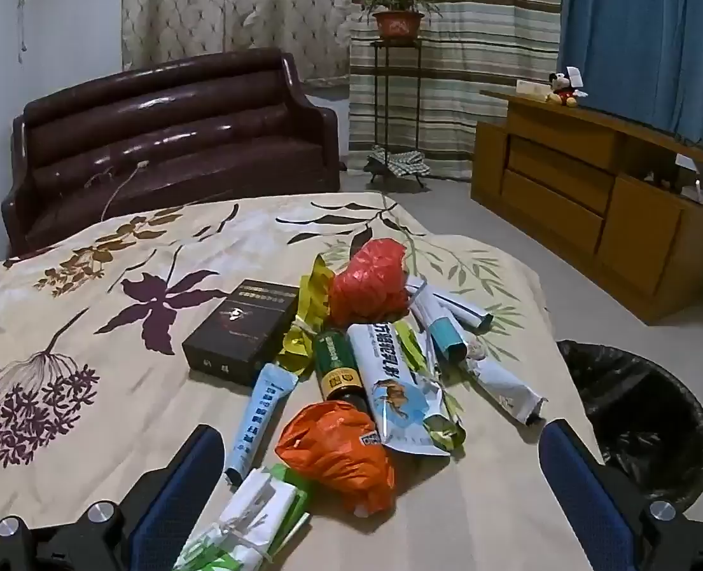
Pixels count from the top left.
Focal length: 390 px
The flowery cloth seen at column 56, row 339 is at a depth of 283 millimeters.
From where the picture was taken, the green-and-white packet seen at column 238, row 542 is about 135 millimeters away.
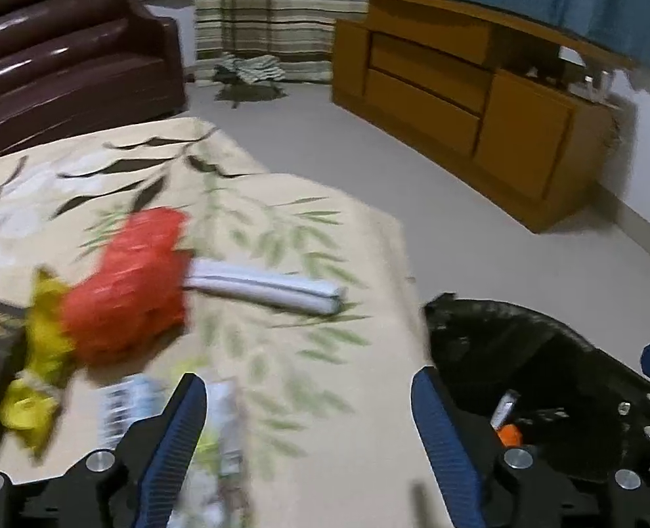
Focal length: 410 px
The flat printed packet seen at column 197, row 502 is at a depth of 117 millimeters.
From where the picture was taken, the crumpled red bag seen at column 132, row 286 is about 170 millimeters away.
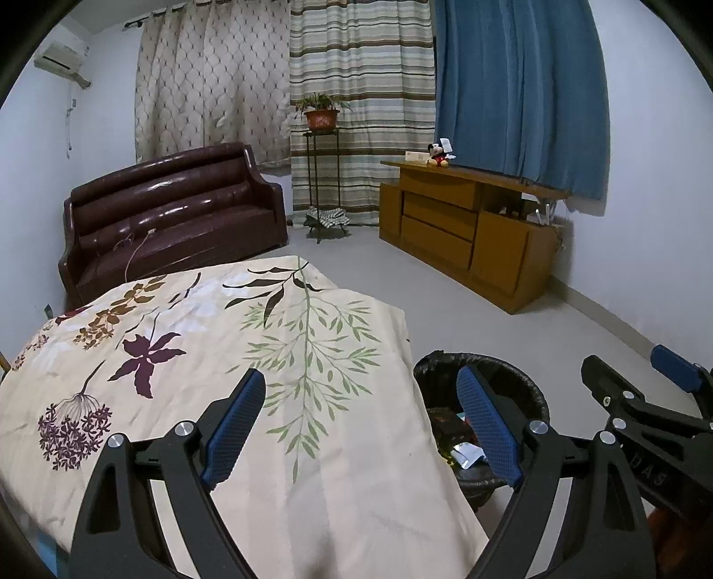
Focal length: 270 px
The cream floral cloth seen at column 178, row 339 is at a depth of 313 millimeters.
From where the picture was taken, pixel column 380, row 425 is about 222 millimeters away.
